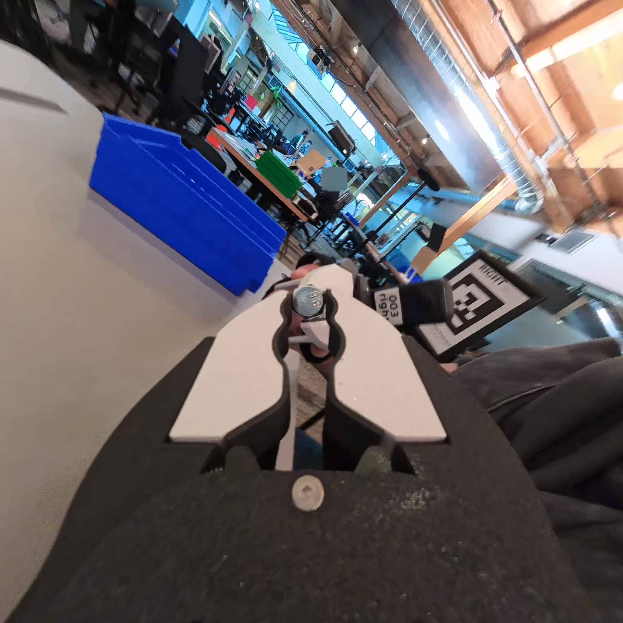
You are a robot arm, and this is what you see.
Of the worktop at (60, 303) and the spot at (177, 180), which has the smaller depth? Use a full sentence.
Looking at the worktop at (60, 303) and the spot at (177, 180), what sits nearer the lens is the worktop at (60, 303).

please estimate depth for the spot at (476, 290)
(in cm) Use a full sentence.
From where the picture was taken, the spot at (476, 290) is about 76.8 centimetres away.

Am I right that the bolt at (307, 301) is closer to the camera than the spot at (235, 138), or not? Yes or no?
Yes

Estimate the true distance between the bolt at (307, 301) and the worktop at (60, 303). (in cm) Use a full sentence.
The straight-line distance between the bolt at (307, 301) and the worktop at (60, 303) is 25.2 centimetres.

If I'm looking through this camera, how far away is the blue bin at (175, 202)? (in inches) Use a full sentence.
From where the picture was taken, the blue bin at (175, 202) is about 14.9 inches away.

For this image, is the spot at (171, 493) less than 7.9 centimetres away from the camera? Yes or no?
Yes

